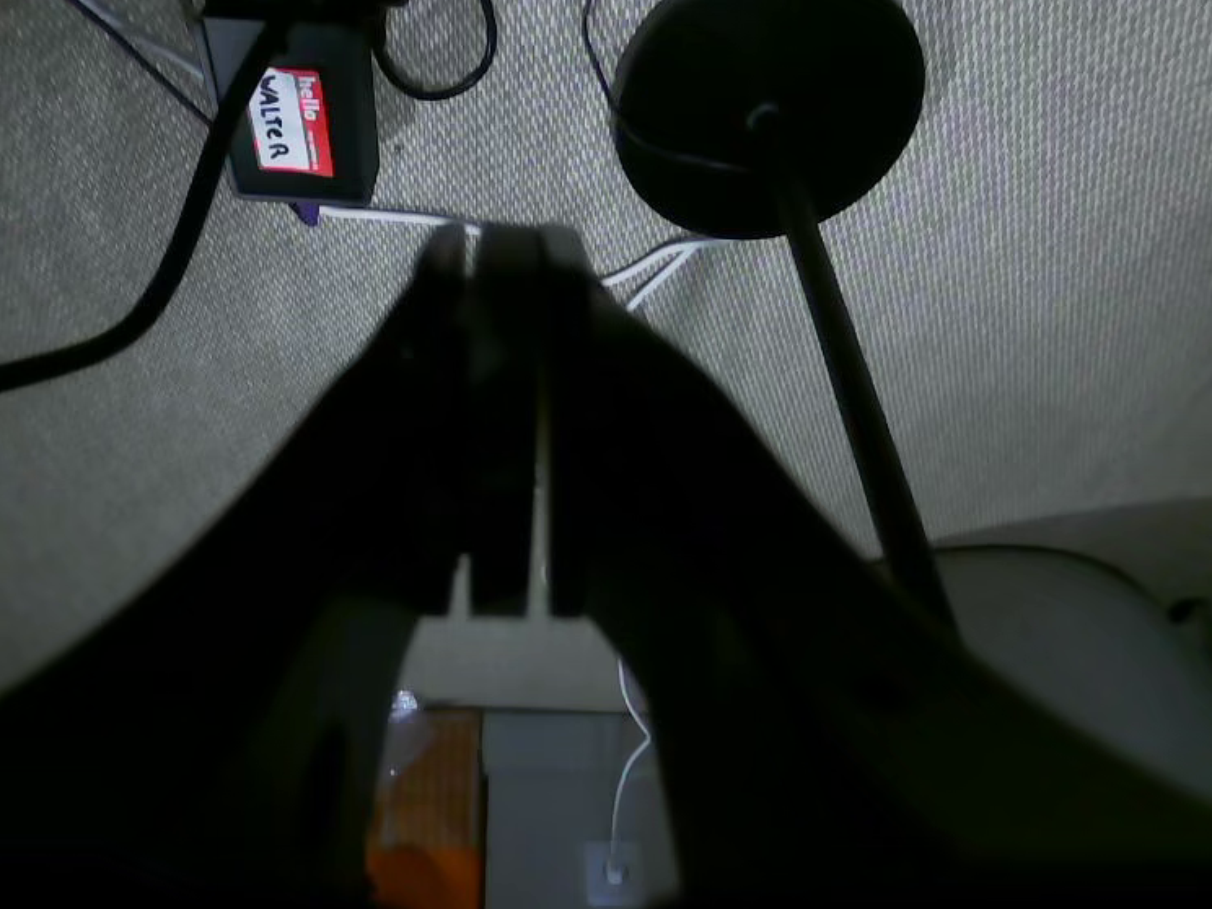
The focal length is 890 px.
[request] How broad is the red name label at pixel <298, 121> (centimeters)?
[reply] 5.2 cm
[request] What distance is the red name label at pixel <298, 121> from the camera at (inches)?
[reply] 22.4 in
